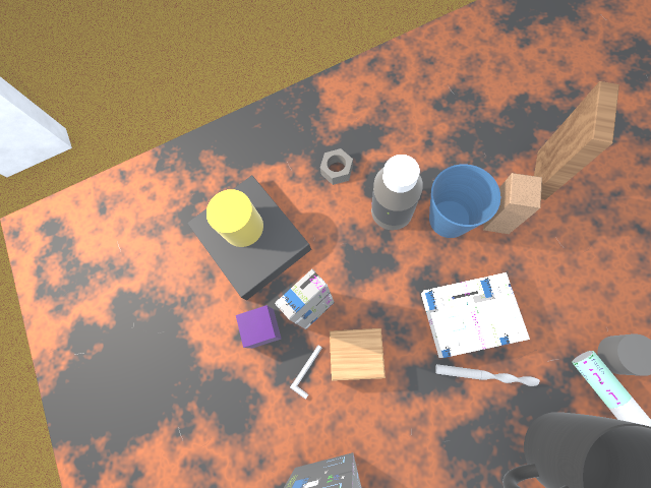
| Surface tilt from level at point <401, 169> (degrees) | 0° |
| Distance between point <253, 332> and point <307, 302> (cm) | 9.4 cm |
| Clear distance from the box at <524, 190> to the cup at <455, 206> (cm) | 0.5 cm |
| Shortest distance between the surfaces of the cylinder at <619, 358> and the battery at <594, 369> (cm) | 0.4 cm |
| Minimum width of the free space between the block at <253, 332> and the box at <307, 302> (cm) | 1.9 cm |
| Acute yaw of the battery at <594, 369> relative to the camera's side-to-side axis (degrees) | 58° |
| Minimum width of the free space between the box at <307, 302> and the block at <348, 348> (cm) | 1.9 cm |
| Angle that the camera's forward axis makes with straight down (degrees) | 17° |
